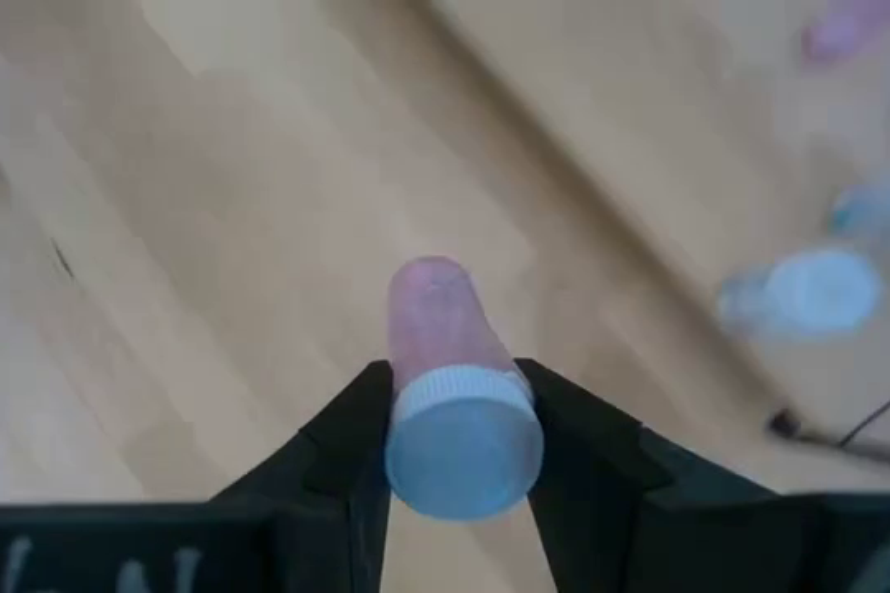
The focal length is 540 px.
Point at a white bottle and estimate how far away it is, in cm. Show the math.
Location: (803, 298)
Opposite edges: (721, 294), (880, 294)
Apparent size = 880 - 721 = 159 px
True size ≈ 6.4 cm
Depth = focal length × true size / apparent size = 540 × 6.4 / 159 = 21.7 cm
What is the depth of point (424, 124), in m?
0.335
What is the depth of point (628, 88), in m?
0.279
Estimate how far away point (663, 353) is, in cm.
30.7
